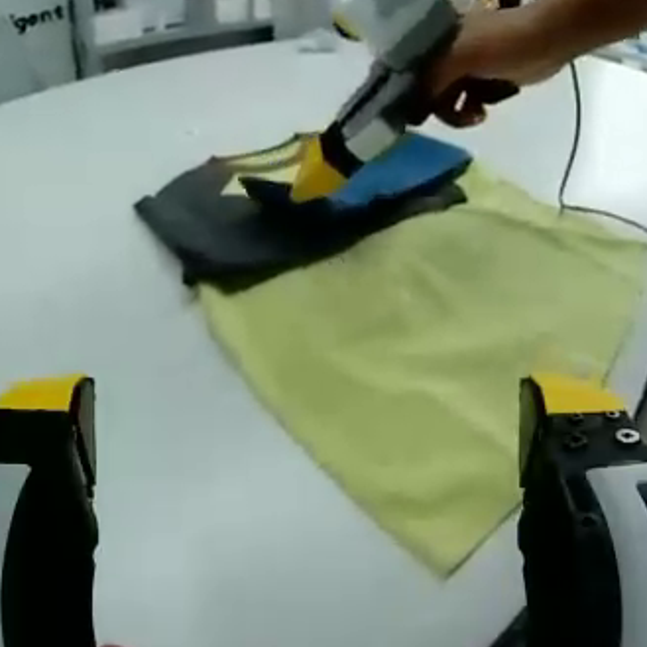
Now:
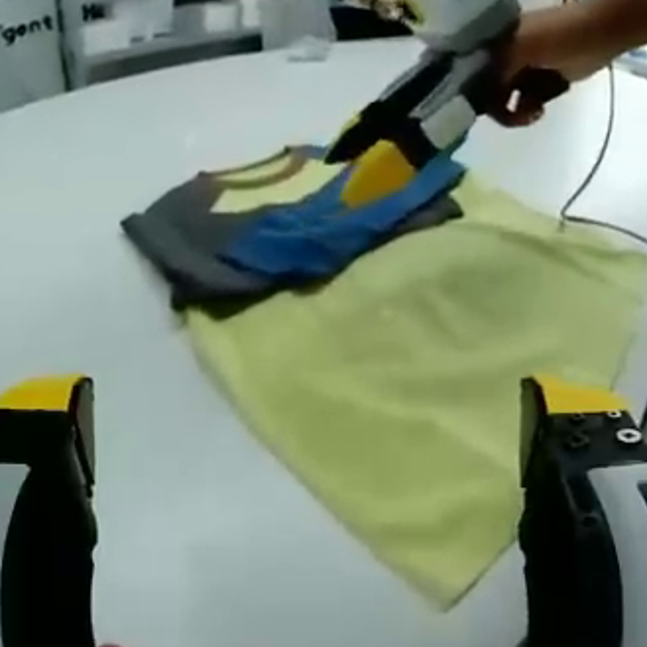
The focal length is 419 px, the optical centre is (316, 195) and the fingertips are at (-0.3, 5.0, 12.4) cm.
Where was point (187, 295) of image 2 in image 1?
[199, 271]
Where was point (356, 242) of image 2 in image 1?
[363, 224]
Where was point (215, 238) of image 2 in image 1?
[226, 220]
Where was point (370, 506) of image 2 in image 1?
[373, 474]
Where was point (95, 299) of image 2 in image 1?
[107, 280]
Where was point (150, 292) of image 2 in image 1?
[162, 270]
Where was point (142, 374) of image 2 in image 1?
[153, 351]
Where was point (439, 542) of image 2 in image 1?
[439, 512]
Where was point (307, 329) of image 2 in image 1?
[315, 305]
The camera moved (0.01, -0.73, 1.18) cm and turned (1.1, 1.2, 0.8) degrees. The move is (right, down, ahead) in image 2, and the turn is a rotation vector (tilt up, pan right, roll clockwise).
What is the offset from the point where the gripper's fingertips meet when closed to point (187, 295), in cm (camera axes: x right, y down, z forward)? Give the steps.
In image 1: (199, 271)
Lens distortion: too large to triangulate
Depth ≈ 27.0 cm
Right of the camera ≈ -8.8 cm
Down from the camera ≈ 6.8 cm
Offset = (right, down, depth) - fingertips = (-8.8, 6.8, 27.0) - (-0.3, 5.0, 12.4) = (-8.5, 1.8, 14.6) cm
Would the fingertips close on that exact spot? no
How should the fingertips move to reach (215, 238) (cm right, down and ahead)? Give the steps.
In image 1: (226, 220)
Lens distortion: small
Without the rotation = (226, 220) rotated by (-1.1, -1.2, -0.8) degrees = (217, 230)
Shift in y = 230 - 238 = -8 px, too small to triangulate
Depth ≈ 35.3 cm
Right of the camera ≈ -8.8 cm
Down from the camera ≈ 3.7 cm
Offset = (right, down, depth) - fingertips = (-8.8, 3.7, 35.3) - (-0.3, 5.0, 12.4) = (-8.5, -1.3, 22.9) cm
Would the fingertips close on that exact spot? no
